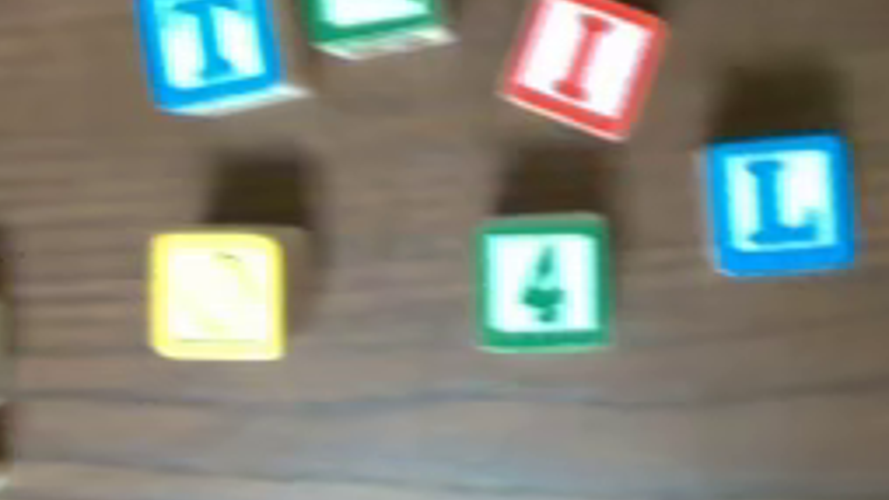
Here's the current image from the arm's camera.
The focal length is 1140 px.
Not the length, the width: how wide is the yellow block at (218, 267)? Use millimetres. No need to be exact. Probably around 34 mm.
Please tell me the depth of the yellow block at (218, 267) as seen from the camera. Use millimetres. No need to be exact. 273 mm, roughly.
